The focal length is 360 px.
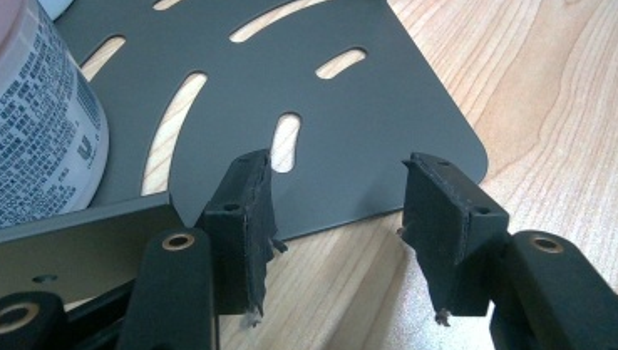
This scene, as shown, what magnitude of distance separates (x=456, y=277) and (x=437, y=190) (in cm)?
1.8

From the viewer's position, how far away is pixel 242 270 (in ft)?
0.227

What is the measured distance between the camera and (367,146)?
127 millimetres

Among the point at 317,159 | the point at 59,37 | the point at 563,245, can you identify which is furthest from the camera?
the point at 317,159

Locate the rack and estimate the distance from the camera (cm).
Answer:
[329, 113], 13.3 cm

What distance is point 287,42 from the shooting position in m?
0.152

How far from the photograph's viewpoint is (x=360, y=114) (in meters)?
0.134

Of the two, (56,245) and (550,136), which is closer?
(56,245)

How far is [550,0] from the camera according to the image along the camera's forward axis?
18.2cm

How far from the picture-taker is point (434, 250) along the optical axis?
78 millimetres

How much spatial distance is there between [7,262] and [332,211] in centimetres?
7.9

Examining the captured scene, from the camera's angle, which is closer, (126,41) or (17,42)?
(17,42)

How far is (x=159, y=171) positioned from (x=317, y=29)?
9.0 centimetres

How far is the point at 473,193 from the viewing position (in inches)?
2.82

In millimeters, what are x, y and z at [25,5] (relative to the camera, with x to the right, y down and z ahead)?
(-61, -37, 77)

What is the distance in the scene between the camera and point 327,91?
13.9 cm

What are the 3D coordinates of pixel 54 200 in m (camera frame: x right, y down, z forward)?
(-0.064, 0.006, 0.091)

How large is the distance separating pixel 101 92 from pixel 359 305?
0.115 m
